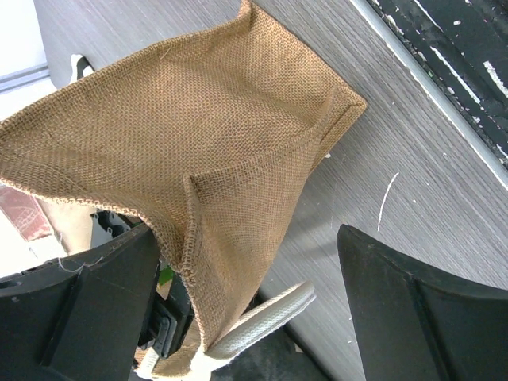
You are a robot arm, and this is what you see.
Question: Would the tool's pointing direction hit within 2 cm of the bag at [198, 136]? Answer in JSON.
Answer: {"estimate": false}

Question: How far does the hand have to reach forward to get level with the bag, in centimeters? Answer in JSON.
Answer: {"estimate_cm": 8.1}

